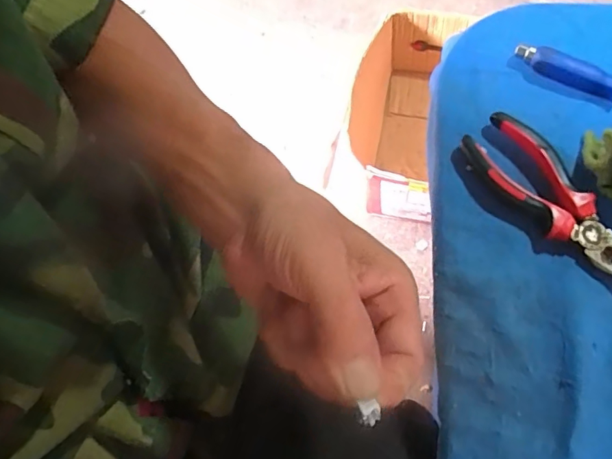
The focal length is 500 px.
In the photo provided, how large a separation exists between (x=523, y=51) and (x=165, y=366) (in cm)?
36.9

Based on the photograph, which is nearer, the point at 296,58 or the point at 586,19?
the point at 586,19

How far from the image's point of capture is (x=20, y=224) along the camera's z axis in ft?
0.757

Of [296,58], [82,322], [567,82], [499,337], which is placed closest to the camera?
[82,322]

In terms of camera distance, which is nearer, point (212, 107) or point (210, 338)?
point (212, 107)

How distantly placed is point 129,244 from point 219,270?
0.070 m

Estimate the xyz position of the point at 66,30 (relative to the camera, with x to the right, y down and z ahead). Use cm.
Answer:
(-13.8, -11.8, 32.0)

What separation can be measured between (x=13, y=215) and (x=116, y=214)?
0.516 feet

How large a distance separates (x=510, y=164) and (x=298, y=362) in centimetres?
23.5

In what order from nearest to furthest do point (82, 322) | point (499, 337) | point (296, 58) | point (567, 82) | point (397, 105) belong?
point (82, 322) → point (499, 337) → point (567, 82) → point (397, 105) → point (296, 58)

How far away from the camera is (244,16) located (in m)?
1.308

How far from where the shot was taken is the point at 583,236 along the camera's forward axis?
1.078 feet

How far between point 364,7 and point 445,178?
0.939 m

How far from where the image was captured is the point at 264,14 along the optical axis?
128.9cm

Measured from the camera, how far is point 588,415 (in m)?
0.302

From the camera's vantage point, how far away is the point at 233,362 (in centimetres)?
39.7

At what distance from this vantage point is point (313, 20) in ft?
4.069

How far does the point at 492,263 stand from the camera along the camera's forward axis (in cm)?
34.9

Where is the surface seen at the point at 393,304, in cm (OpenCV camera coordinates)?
(4.5, 3.7, 24.6)

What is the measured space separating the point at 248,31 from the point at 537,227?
1.126 metres

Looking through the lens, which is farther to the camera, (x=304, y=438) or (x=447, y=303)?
(x=304, y=438)

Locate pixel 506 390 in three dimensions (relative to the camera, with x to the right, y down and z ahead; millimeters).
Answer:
(134, 107, 319)

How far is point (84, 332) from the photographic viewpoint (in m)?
0.296
